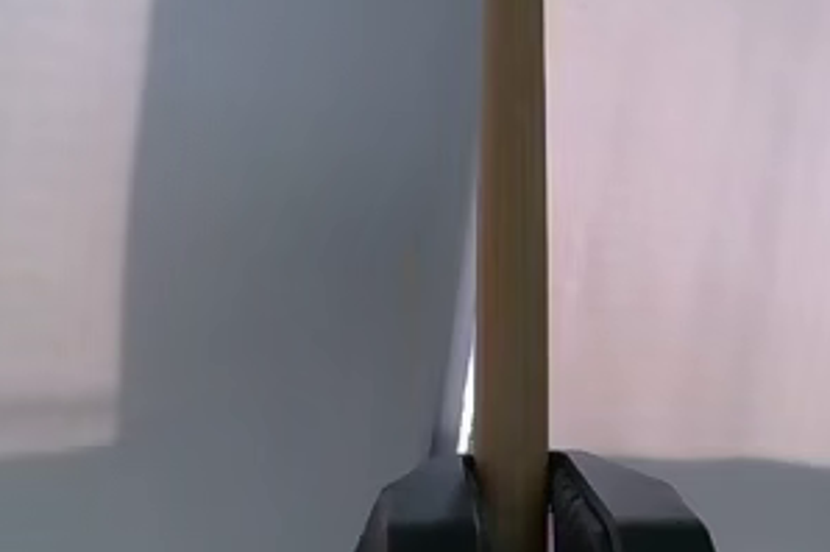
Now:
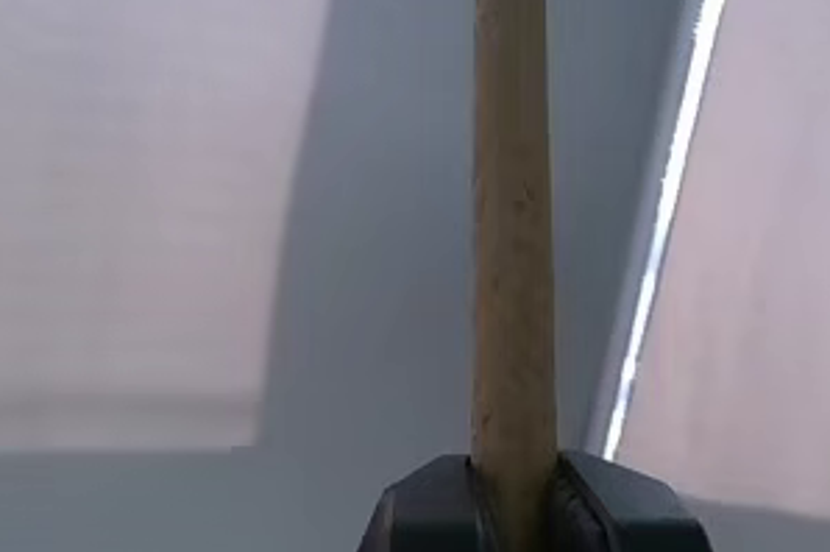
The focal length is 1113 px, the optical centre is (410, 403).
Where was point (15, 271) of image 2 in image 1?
out of view
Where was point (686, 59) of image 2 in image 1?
hidden
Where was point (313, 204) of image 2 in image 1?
[155, 196]
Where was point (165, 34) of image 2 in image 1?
out of view
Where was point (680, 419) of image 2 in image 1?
hidden
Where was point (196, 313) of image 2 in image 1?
[45, 315]
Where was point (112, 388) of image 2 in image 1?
out of view
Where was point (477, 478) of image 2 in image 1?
on the gripper
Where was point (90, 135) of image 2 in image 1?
out of view
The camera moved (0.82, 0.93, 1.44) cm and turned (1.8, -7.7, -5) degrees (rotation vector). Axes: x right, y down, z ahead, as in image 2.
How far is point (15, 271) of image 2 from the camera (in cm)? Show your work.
Match in image 1: out of view, so can't triangulate
Depth ≈ 73.6 cm
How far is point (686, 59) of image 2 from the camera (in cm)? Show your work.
Match in image 1: hidden, so can't triangulate
Depth ≈ 95.8 cm
